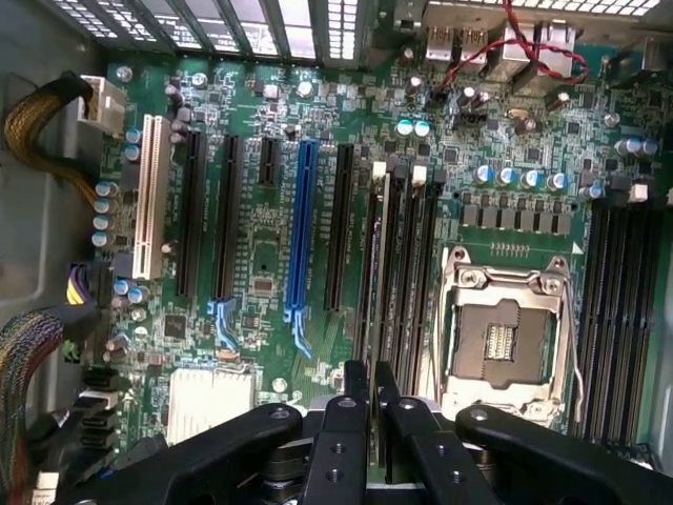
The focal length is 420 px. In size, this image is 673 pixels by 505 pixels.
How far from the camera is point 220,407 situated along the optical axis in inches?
8.96

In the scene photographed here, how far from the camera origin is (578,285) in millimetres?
232

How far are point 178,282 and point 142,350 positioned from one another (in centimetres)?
4.8

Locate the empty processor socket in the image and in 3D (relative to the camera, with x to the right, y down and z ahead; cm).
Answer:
(505,337), at (9.5, 4.5, 23.1)

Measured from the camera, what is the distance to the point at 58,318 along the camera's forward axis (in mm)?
162

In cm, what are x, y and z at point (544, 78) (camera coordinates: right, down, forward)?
(10.3, -8.9, 20.3)

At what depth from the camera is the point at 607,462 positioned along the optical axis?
83mm

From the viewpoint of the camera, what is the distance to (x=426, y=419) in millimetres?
105

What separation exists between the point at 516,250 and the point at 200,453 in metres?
0.199

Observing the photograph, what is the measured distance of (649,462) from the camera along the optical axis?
222mm

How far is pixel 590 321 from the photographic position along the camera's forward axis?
0.748 ft

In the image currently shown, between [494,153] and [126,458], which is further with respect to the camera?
[494,153]

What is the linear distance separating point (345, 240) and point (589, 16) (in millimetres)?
157

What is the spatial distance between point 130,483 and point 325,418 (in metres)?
0.046

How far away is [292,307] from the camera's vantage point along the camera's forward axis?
221 millimetres

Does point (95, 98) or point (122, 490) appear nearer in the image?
point (122, 490)

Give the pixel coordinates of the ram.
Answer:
[379, 262]

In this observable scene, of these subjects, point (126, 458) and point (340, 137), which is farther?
point (340, 137)

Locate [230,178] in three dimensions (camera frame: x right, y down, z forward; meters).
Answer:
(-0.056, -0.042, 0.221)
